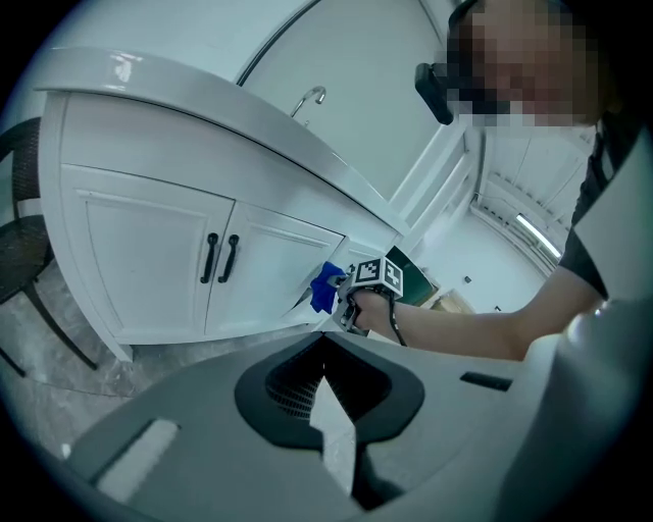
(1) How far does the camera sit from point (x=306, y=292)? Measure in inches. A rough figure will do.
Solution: About 22 in.
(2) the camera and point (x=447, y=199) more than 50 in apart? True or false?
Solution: true
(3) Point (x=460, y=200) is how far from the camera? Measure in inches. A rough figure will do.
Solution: The depth is 98 in.
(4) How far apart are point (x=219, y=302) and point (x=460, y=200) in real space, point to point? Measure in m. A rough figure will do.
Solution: About 4.00 m.
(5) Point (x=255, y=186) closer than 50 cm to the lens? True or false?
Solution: true
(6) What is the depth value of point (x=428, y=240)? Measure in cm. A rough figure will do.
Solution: Point (x=428, y=240) sits about 298 cm away.
